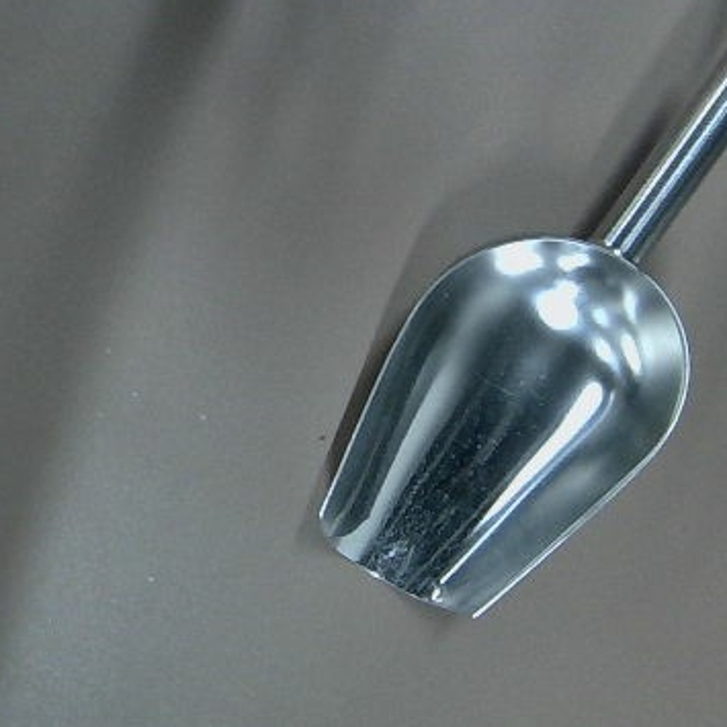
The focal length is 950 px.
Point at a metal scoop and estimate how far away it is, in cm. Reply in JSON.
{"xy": [531, 386], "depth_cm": 33.7}
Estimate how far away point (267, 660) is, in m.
0.360
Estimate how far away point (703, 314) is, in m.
0.363
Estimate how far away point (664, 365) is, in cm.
31.9
